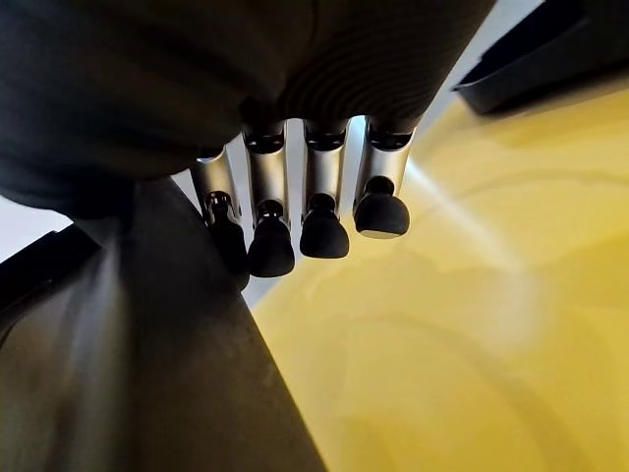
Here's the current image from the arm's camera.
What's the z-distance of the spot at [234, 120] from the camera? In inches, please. Approx. 2.5in
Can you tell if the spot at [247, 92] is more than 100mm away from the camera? Nope
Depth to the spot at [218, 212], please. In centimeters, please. Approx. 10.5cm
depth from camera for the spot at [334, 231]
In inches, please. Approx. 4.4in
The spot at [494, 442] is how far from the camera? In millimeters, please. Approx. 124mm
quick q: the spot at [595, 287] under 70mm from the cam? Nope
